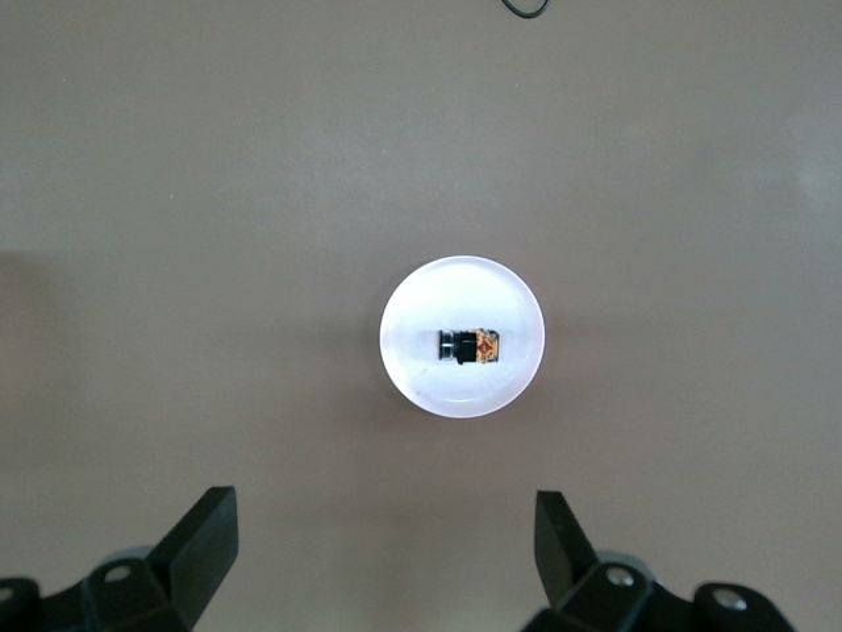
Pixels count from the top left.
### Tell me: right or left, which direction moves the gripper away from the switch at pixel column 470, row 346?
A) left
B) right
A) left

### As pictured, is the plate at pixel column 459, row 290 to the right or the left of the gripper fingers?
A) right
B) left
A) right

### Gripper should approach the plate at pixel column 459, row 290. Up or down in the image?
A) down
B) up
B) up

